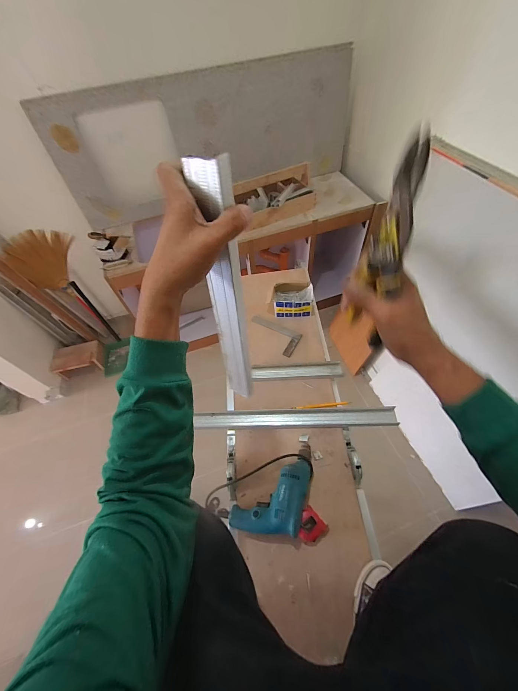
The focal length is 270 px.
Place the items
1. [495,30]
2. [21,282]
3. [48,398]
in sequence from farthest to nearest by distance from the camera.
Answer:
[48,398], [21,282], [495,30]

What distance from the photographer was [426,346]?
1.049 feet

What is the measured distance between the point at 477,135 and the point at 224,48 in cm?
135.5

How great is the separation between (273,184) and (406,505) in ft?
6.33

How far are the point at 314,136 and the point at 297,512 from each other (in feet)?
6.40

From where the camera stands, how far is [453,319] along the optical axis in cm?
133.3

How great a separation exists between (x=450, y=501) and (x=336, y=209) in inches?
65.56

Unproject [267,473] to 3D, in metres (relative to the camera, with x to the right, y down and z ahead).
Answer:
(0.022, 0.331, 0.711)

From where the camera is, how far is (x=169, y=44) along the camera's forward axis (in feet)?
4.42

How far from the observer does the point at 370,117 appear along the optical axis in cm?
157.0

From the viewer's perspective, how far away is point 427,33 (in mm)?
1248

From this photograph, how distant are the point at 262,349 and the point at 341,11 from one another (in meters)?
1.69

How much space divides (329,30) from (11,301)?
222.7cm

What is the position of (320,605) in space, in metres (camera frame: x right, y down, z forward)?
(0.130, 0.542, 0.571)

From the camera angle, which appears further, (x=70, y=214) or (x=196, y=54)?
(x=70, y=214)

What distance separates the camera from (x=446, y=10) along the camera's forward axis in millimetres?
1178

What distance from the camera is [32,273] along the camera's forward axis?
63.46 inches

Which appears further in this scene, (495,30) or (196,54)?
(196,54)

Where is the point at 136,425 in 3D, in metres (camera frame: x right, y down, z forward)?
(-0.133, 0.087, 0.298)

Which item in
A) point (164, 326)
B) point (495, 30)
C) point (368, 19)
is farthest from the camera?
point (368, 19)

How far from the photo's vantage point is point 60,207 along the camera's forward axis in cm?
163.1

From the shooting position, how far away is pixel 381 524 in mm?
1481

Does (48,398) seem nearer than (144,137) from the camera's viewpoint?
No
